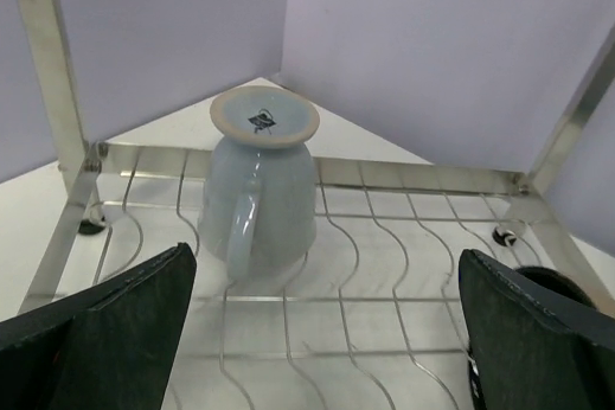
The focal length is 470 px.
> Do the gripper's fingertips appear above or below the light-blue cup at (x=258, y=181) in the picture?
In the picture, the gripper's fingertips are below the light-blue cup at (x=258, y=181).
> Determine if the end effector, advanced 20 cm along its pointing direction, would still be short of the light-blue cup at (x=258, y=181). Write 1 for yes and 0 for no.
0
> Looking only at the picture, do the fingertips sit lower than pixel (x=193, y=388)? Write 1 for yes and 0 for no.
0.
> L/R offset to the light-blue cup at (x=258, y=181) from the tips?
Estimate: 4.7 cm left.
